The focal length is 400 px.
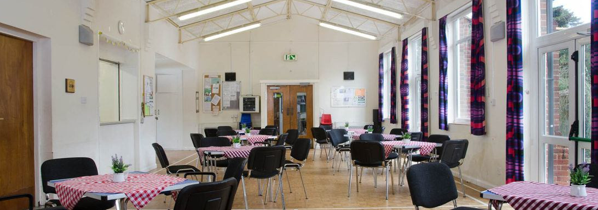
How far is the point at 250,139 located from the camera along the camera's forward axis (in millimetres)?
7366

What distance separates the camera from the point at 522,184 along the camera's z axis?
309 centimetres

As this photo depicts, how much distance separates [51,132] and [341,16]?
8701 mm

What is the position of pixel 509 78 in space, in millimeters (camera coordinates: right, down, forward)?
(2959, -372, 5669)

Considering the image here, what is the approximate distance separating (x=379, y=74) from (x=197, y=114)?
20.0 feet

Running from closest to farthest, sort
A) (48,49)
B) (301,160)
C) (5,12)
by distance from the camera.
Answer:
(5,12) → (48,49) → (301,160)

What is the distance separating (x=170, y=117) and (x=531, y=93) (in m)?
10.3

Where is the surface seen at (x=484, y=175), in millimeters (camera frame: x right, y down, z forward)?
(3027, 1141, 6566)

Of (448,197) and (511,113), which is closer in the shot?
(448,197)

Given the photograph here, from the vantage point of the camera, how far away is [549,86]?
537 centimetres

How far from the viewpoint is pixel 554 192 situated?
9.08ft

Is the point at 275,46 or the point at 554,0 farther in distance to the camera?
the point at 275,46

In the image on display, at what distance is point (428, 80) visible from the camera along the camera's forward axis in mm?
8900

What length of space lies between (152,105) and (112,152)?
205 centimetres

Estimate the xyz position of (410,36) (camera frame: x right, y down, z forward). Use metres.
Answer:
(2.79, -1.71, 10.03)

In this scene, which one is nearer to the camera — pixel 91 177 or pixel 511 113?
pixel 91 177

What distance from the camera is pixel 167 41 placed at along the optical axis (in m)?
9.92

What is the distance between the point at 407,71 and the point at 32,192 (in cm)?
836

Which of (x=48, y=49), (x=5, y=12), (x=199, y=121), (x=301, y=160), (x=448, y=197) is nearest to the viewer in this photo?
(x=448, y=197)

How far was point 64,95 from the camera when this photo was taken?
535cm

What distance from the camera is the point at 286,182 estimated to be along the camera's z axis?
23.1 feet

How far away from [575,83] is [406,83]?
5617mm

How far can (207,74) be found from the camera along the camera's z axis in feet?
43.6
